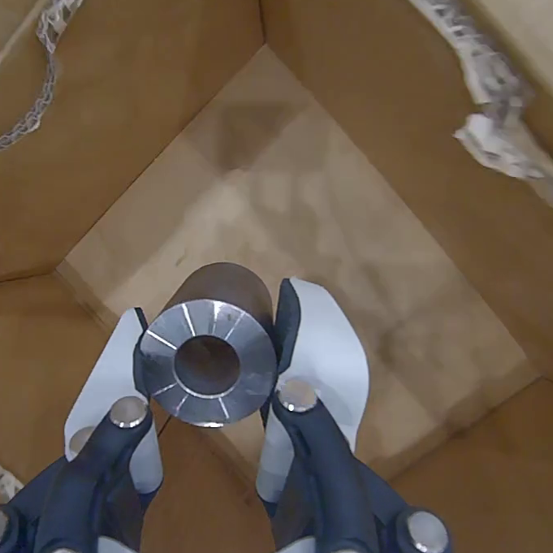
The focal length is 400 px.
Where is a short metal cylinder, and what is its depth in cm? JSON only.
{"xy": [209, 355], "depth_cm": 11.1}
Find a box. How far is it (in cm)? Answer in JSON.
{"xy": [266, 80], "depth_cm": 25.4}
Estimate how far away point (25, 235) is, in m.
0.222
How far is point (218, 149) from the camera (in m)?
0.266
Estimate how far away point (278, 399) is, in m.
0.088
